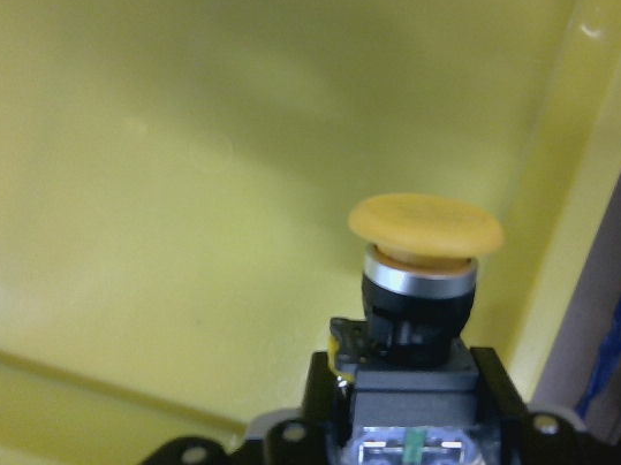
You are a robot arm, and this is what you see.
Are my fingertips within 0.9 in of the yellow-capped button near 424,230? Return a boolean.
false
